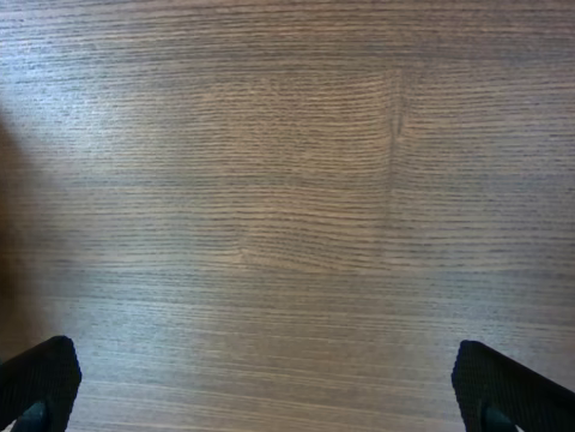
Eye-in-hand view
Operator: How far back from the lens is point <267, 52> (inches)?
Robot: About 7.0 inches.
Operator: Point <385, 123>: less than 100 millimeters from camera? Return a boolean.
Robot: False
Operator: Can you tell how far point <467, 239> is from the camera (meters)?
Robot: About 0.201 meters.
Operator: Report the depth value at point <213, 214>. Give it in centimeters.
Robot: About 20.7 centimeters.
